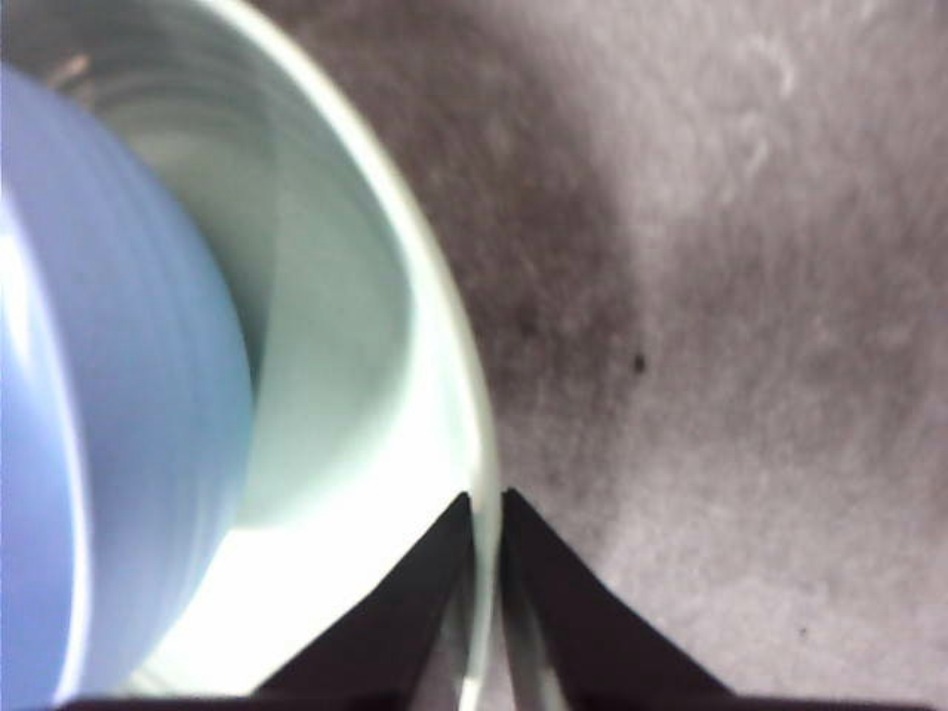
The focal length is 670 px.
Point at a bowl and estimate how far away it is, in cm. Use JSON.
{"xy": [102, 385], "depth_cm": 12.3}
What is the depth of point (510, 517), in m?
0.108
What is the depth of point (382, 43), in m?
0.142
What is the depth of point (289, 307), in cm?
16.9
